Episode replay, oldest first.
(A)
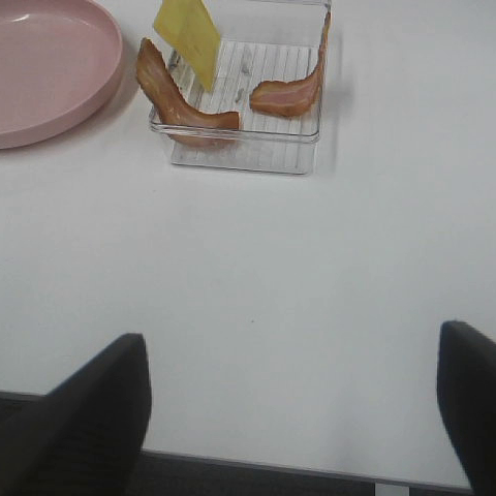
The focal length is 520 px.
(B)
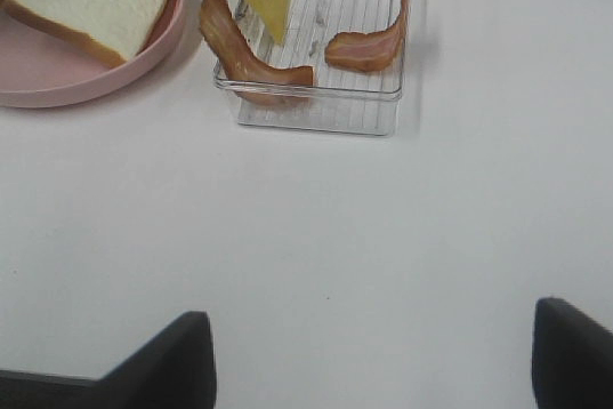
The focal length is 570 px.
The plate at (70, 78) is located 16.5 in from the end effector's fingertips.
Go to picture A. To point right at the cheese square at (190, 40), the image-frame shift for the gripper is up.
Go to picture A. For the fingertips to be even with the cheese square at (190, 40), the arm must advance 15.1 in.
